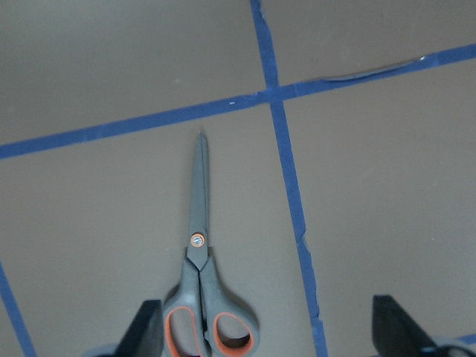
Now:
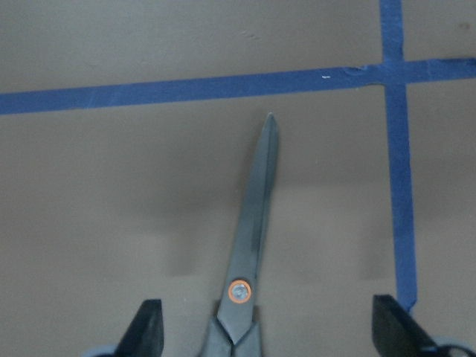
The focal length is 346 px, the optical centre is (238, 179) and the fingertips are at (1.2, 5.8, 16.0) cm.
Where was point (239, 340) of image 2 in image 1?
[201, 267]
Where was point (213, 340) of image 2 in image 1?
[186, 270]
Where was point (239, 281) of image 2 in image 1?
[196, 234]
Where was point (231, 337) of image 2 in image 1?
[197, 266]
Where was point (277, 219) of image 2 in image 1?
[214, 194]
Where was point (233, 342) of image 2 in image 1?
[199, 269]
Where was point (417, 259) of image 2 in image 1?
[303, 206]
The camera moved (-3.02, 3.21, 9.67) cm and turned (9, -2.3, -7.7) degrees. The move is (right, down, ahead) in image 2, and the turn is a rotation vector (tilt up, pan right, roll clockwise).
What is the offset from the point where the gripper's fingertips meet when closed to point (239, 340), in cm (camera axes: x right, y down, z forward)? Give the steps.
Match in image 1: (201, 267)
Lens distortion: small
Without the rotation = (201, 267) rotated by (-9, 2.3, 7.7) degrees = (198, 322)
Disparity in x = 198 - 239 = -41 px
Pixels from centre = 198 - 238 = -40 px
Depth = (focal length * move right - pixels from centre * move ahead) / disparity = (346 * (-3.02) - (-40) * 9.67) / (-41) = (-1044.92 - (-386.8)) / (-41) = -658.12 / (-41) = 16.1 cm
Right of the camera = (x - centre x) * depth / focal length = (239 - 238) * 16.1 / 346 = 0.0 cm
Down from the camera = (y - centre y) * depth / focal length = (340 - 179) * 16.1 / 346 = 7.5 cm
From the fingertips = (right, down, depth) - fingertips = (0.0, 7.5, 16.1) - (1.2, 5.8, 16.0) = (-1.2, 1.7, 0.1) cm
Between the fingers? maybe
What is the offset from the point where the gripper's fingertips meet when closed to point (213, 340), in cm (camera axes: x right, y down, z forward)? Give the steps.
Match in image 1: (186, 270)
Lens distortion: small
Without the rotation = (186, 270) rotated by (-9, 2.3, 7.7) degrees = (182, 323)
Disparity in x = 182 - 213 = -31 px
Pixels from centre = 182 - 238 = -56 px
Depth = (focal length * move right - pixels from centre * move ahead) / disparity = (346 * (-3.02) - (-56) * 9.67) / (-31) = (-1044.92 - (-541.52)) / (-31) = -503.4 / (-31) = 16.2 cm
Right of the camera = (x - centre x) * depth / focal length = (213 - 238) * 16.2 / 346 = -1.2 cm
Down from the camera = (y - centre y) * depth / focal length = (340 - 179) * 16.2 / 346 = 7.5 cm
From the fingertips = (right, down, depth) - fingertips = (-1.2, 7.5, 16.2) - (1.2, 5.8, 16.0) = (-2.4, 1.7, 0.2) cm
Between the fingers? maybe
